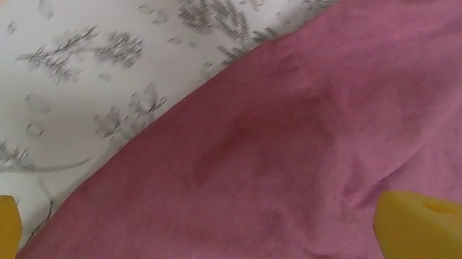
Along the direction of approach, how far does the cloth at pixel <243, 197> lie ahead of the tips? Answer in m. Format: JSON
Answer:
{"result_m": 0.057}
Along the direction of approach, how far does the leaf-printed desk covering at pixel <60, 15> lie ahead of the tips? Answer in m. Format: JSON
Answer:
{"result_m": 0.095}
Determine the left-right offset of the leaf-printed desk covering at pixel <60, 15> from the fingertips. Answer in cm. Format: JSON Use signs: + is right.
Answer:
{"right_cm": -6.4}
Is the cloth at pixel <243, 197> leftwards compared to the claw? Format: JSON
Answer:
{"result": false}
